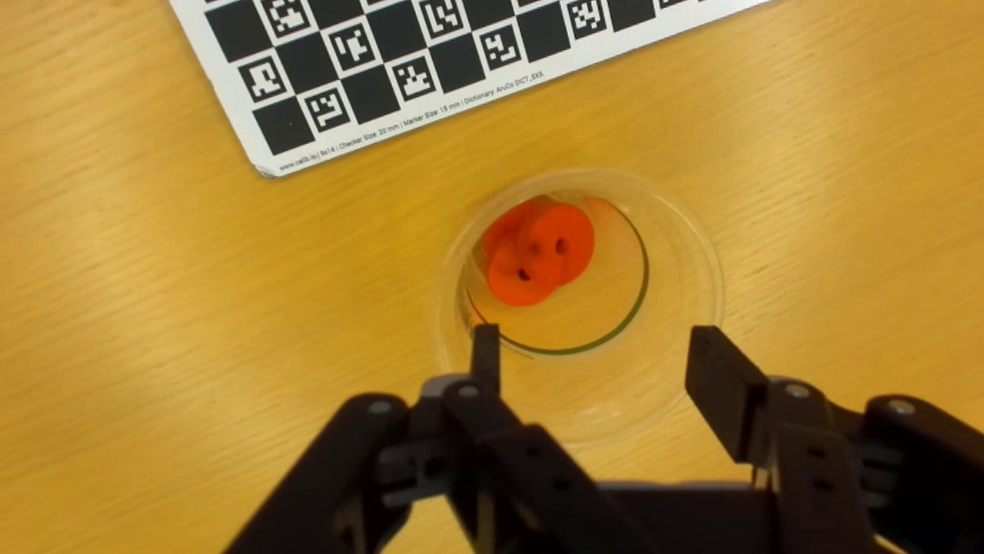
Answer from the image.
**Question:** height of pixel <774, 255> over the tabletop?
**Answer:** 0.0 cm.

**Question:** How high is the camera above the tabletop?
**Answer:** 27.0 cm.

